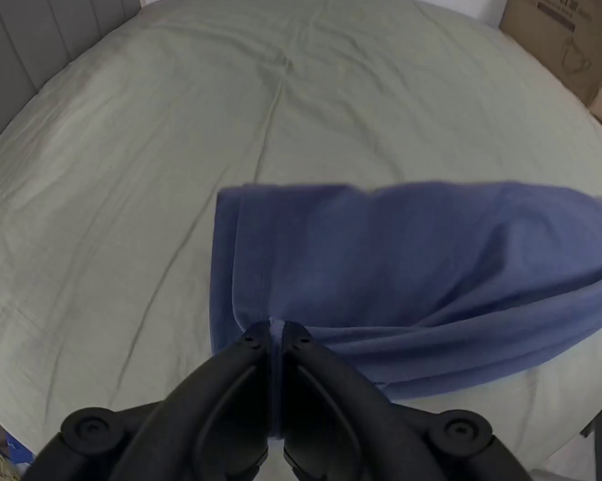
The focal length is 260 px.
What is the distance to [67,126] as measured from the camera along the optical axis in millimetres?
225

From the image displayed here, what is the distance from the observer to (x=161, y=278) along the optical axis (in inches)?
5.90

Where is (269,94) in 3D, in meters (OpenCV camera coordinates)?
(-0.031, -0.152, 0.243)

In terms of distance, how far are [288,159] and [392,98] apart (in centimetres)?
15.6

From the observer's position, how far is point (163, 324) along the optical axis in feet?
0.449

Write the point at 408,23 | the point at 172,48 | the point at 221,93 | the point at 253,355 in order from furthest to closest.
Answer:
the point at 408,23 > the point at 172,48 > the point at 221,93 > the point at 253,355

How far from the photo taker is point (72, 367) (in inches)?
4.50

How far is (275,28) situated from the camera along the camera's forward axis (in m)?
0.346

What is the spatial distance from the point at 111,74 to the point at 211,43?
17.3cm

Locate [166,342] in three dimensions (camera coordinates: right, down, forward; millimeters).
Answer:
(-76, 61, 132)

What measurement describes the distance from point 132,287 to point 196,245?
0.052 metres

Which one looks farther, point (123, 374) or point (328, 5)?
point (328, 5)

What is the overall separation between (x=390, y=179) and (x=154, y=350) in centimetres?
20.4

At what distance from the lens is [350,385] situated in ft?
0.227

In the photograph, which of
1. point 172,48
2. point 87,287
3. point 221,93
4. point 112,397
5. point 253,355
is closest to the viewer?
point 253,355

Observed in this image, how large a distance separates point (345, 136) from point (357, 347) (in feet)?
0.560

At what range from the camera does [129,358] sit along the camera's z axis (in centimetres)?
12.4

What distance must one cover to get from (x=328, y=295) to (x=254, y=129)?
6.20 inches

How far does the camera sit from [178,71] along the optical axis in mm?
271

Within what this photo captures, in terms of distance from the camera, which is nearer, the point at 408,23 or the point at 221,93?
the point at 221,93

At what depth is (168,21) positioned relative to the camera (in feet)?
1.315

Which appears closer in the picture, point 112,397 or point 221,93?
point 112,397

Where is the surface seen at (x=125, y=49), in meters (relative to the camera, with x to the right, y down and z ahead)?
(-0.338, -0.368, 0.334)
